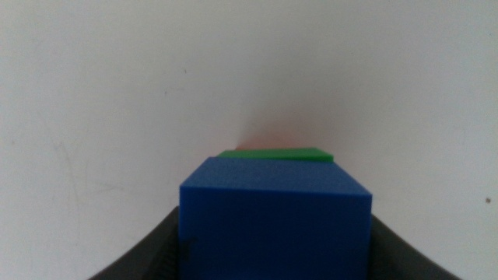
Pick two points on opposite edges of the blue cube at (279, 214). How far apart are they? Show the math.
Actual size ≈ 5.2 cm
Endpoints: (179, 214), (370, 214)
Size in the image = 370 − 179 = 191 px
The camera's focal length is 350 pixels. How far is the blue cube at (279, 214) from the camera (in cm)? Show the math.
Depth = focal length × actual size ÷ size in the image = 350 × 5.2 ÷ 191 = 9.5 cm
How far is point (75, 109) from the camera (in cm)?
24.0
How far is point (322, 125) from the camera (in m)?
0.239
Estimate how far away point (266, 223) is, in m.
0.096
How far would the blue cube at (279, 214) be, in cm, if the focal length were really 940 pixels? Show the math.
Depth = focal length × actual size ÷ size in the image = 940 × 5.2 ÷ 191 = 25.6 cm
